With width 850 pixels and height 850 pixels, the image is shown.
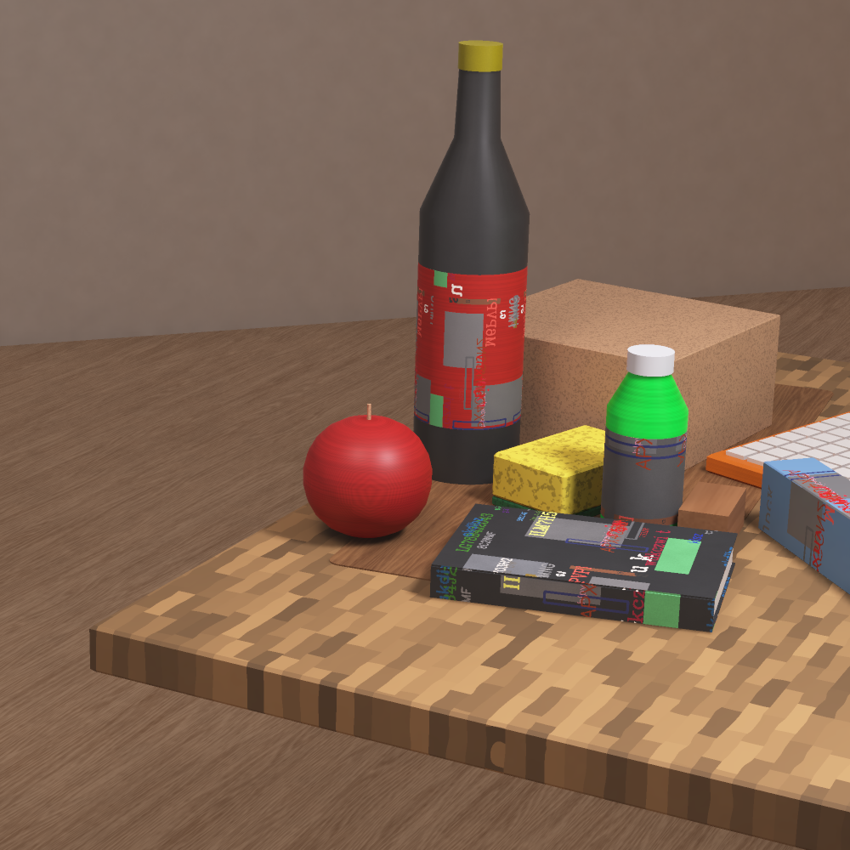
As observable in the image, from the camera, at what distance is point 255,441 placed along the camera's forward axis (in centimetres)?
412.5

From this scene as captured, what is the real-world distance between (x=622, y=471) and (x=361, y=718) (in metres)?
0.290

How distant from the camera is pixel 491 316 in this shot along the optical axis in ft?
4.733

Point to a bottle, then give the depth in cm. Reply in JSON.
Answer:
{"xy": [472, 286], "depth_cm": 143.4}

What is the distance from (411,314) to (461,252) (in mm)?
3665

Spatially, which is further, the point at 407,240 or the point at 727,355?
the point at 407,240

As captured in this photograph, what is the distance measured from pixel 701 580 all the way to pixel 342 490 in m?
0.234

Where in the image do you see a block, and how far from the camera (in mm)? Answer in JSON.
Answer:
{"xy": [714, 507], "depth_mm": 1364}

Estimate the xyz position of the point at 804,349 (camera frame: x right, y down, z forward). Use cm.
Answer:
(88.1, -17.5, 491.0)

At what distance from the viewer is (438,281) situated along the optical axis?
56.76 inches

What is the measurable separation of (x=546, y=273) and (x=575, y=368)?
146.01 inches

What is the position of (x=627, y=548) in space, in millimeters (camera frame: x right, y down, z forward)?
(125, 76, 1304)

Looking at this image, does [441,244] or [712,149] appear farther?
[712,149]

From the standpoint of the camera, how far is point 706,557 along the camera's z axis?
1294 millimetres

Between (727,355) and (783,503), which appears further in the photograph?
(727,355)

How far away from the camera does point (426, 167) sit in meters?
4.993

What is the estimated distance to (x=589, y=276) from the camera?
524.0 centimetres

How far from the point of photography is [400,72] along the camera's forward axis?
4.901m

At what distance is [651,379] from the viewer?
52.82 inches
